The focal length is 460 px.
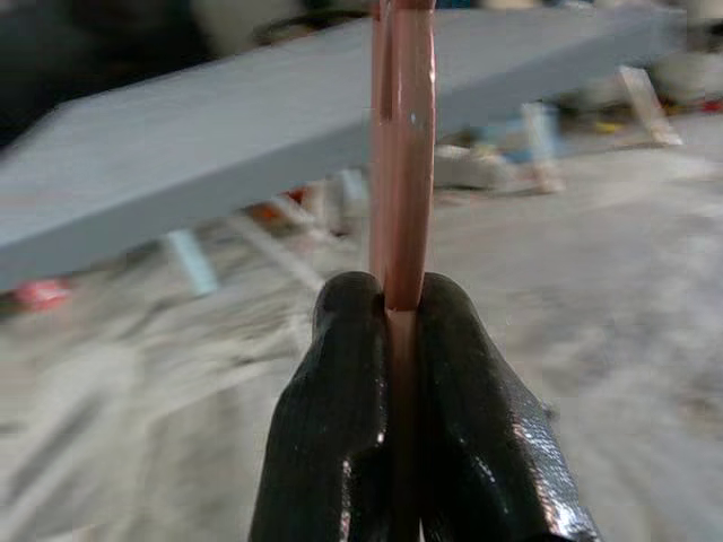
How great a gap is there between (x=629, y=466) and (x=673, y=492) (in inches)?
2.78

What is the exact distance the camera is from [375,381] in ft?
0.21

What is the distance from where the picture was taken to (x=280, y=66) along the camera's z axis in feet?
2.68

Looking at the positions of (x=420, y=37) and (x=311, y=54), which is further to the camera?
(x=311, y=54)

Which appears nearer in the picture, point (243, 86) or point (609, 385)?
point (243, 86)

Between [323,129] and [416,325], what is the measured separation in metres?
0.40

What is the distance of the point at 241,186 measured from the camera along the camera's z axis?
1.422 ft

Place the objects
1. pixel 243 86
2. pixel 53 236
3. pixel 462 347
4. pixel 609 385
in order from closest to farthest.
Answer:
1. pixel 462 347
2. pixel 53 236
3. pixel 243 86
4. pixel 609 385

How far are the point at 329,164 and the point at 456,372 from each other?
1.319ft

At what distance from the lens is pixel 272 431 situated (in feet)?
0.20

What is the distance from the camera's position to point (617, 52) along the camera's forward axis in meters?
0.46

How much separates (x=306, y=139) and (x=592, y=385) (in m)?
0.82

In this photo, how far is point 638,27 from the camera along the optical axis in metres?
0.45

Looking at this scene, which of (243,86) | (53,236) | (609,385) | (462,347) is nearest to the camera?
(462,347)

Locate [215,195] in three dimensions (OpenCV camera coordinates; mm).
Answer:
(-140, -70, 429)

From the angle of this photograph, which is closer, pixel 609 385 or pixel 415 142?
pixel 415 142

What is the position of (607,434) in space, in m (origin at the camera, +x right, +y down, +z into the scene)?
(0.461, 0.311, 0.869)

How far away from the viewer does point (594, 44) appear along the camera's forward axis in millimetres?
446

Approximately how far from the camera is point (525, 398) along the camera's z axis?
0.206ft

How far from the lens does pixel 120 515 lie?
97.0 cm

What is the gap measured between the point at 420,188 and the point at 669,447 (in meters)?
0.99

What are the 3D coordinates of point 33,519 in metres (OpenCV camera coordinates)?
(-0.738, 0.555, 1.025)
